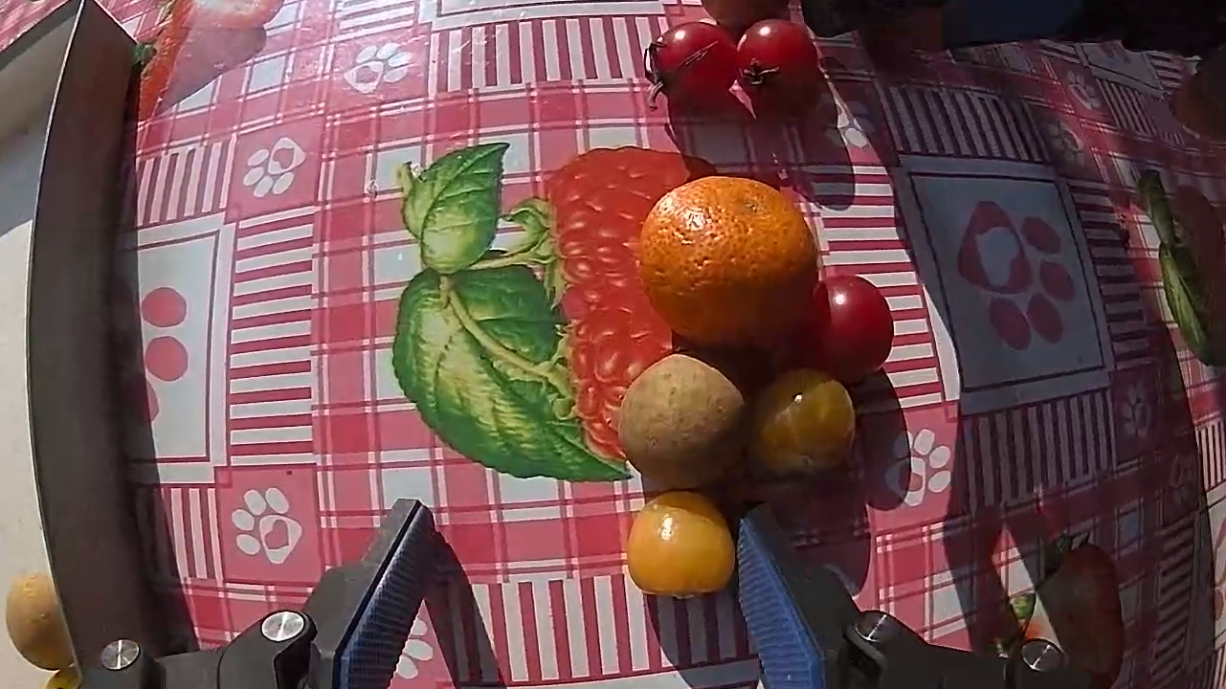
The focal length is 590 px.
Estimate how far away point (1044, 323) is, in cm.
13.1
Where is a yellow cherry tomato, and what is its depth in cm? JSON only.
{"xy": [805, 418], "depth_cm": 10.7}
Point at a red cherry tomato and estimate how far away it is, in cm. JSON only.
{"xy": [694, 63], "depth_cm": 12.6}
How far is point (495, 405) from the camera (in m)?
0.13
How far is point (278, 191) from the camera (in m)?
0.14
